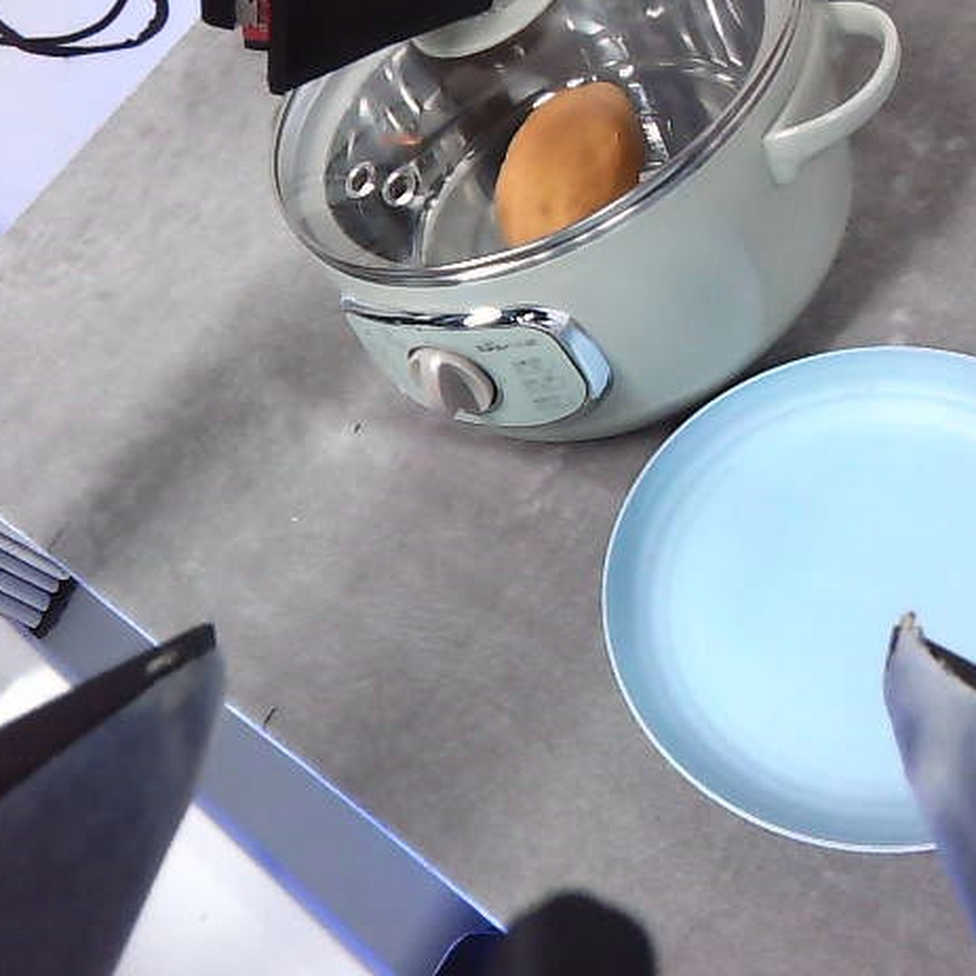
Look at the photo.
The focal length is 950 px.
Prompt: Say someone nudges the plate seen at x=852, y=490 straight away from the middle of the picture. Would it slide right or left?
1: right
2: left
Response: 1

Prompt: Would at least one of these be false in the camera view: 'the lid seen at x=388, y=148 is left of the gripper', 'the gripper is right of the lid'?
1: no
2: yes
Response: 1

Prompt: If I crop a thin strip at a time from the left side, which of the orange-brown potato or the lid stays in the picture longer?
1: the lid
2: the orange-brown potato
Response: 2

